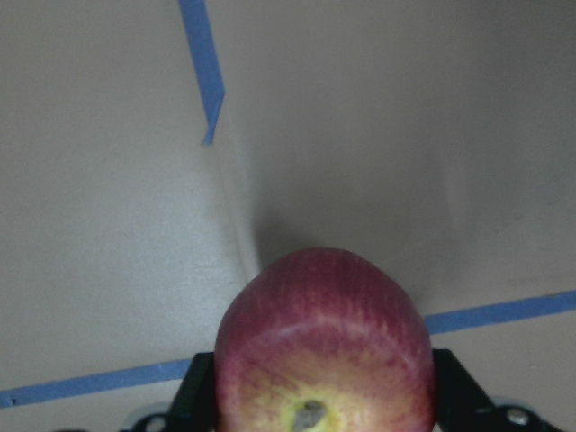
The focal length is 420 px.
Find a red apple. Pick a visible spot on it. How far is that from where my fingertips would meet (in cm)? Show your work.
Where the fingertips would meet: at (320, 366), depth ~ 16.0 cm
Red apple: at (322, 350), depth ~ 11.9 cm
Ahead = object depth - fingertip depth = 11.9 - 16.0 = -4.1 cm
Right of the fingertips ~ -0.2 cm
Down from the fingertips ~ -1.9 cm
Straight-line distance = sqrt(ahead**2 + right**2 + down**2) = sqrt((-4.1)**2 + (-0.2)**2 + (-1.9)**2) = 4.5 cm
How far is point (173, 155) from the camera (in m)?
0.175
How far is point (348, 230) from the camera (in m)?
0.179
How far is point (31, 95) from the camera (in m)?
0.172
